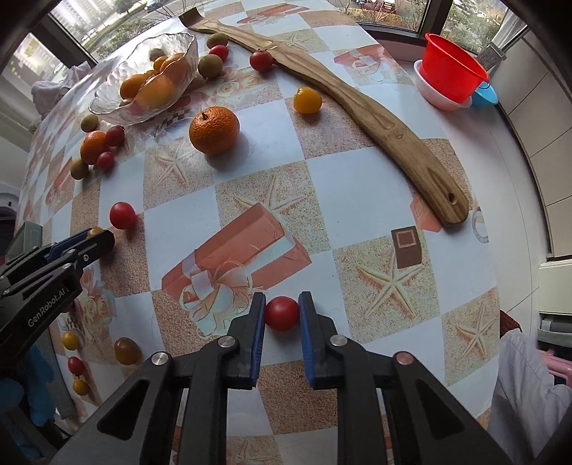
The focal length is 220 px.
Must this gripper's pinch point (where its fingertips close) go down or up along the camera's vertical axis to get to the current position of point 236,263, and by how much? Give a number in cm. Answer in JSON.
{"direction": "up", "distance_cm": 2.4}

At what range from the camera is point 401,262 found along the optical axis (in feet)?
0.409

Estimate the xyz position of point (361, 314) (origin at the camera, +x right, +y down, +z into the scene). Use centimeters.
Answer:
(5.0, 4.3, 12.4)

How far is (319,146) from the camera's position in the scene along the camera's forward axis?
0.142 m

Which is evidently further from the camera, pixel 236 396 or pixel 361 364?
pixel 236 396

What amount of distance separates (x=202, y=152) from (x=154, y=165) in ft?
0.155

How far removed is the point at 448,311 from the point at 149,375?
169 mm

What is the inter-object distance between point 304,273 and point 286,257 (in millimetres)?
14

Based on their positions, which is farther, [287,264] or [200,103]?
[200,103]

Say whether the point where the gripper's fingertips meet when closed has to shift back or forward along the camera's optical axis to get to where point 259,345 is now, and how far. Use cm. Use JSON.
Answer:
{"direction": "back", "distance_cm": 5.1}

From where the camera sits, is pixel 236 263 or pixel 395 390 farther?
pixel 236 263

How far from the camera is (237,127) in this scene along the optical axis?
135mm

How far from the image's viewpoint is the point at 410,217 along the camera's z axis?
0.127m

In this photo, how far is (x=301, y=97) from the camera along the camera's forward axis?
133 mm

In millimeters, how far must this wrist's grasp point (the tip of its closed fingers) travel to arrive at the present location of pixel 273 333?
20

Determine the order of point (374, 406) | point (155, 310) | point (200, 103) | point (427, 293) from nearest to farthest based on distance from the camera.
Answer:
point (374, 406), point (427, 293), point (155, 310), point (200, 103)

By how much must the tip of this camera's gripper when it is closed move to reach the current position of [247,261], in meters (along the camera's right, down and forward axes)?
(-0.022, -0.026, 0.008)

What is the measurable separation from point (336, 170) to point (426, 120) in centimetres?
10.3

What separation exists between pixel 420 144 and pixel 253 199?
5.02 inches

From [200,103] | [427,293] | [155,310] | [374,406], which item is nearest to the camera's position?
[374,406]

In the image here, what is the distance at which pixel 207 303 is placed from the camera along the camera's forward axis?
136mm

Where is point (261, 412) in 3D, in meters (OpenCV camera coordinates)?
(-0.013, 0.118, 0.121)

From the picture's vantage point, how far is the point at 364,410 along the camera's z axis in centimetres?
4.2

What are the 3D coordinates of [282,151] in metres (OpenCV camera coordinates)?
(0.001, -0.065, 0.145)

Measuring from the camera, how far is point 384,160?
5.31 inches

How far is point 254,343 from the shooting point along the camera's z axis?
0.246 feet

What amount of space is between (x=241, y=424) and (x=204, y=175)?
18.8 cm
